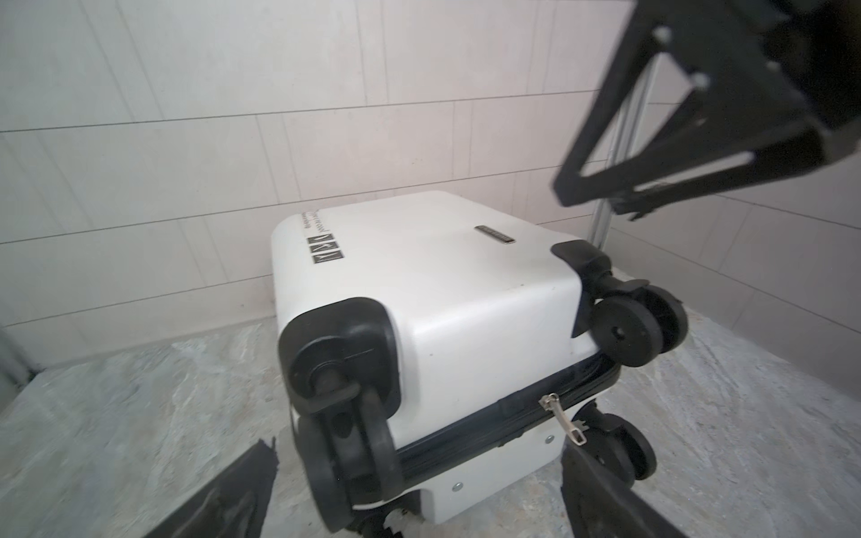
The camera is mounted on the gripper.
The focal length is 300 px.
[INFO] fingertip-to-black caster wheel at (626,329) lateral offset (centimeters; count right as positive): +17.3
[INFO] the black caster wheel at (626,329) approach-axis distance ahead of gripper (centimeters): 14.0
